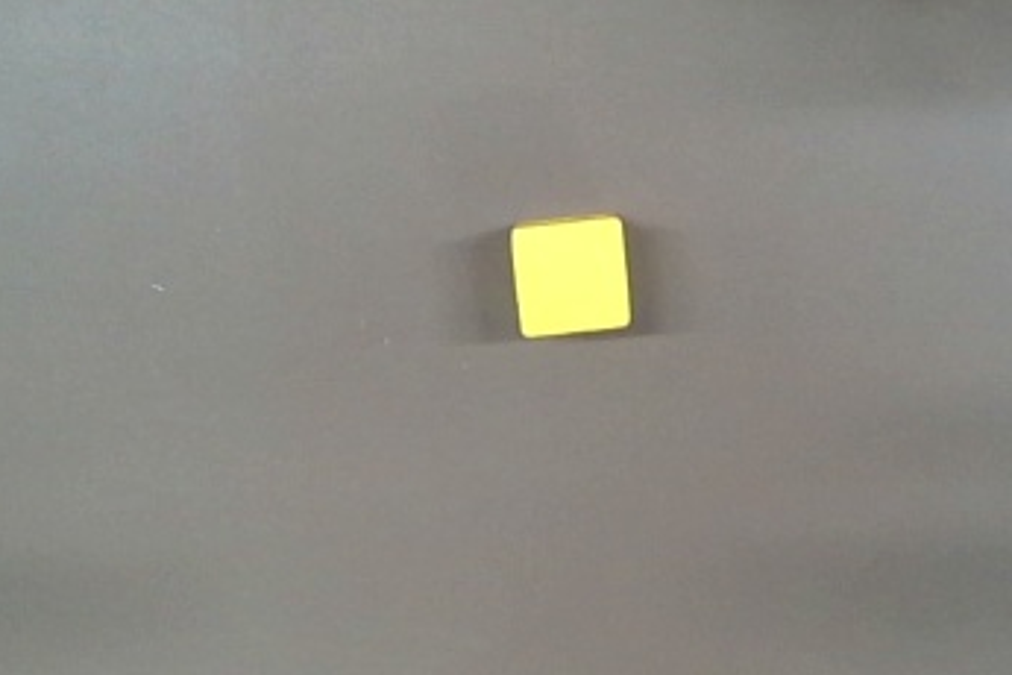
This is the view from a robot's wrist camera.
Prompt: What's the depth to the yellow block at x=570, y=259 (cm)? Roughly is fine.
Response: Roughly 51 centimetres

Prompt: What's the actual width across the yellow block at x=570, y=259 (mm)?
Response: Roughly 48 millimetres

